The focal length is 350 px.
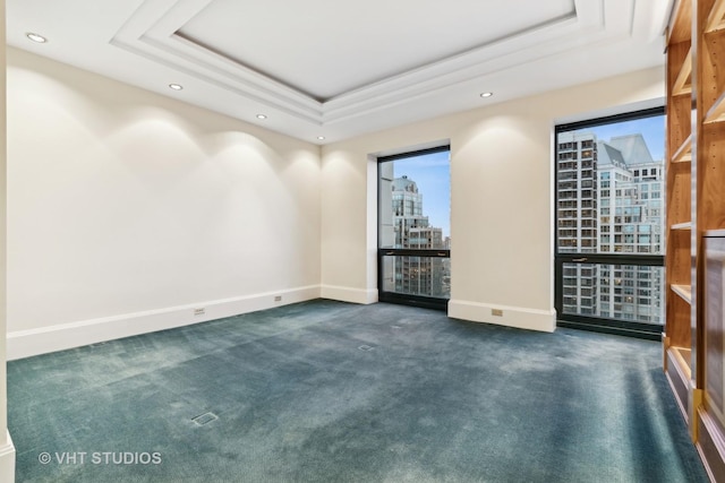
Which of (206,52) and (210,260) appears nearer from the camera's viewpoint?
(206,52)

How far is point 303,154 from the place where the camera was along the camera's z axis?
5504mm

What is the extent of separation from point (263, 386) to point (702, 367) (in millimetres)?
2535

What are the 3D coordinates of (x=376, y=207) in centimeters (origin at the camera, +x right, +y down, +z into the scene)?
(23, -54, 552)

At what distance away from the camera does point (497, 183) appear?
13.4ft

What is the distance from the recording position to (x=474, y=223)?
168 inches

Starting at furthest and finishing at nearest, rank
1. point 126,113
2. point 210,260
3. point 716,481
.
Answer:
point 210,260 > point 126,113 > point 716,481

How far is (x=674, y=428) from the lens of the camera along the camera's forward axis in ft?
6.11

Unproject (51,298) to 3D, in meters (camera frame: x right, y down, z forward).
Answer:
(-2.80, 0.51, 3.11)

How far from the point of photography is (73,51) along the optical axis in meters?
3.00

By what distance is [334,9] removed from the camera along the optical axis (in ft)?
8.87

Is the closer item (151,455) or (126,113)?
(151,455)

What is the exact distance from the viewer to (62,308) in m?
3.18

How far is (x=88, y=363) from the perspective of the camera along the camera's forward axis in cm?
280

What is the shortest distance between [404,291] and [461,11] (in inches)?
143

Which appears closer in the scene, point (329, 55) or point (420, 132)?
point (329, 55)

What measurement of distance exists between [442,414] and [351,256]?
3.60 m

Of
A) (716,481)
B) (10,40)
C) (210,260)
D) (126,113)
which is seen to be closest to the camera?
(716,481)

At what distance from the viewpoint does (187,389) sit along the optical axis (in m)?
2.36

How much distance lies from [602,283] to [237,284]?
14.2ft

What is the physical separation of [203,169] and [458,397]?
3.75m

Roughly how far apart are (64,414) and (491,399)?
101 inches

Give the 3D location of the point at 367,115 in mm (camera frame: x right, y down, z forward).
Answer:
(67, -1654, 4547)
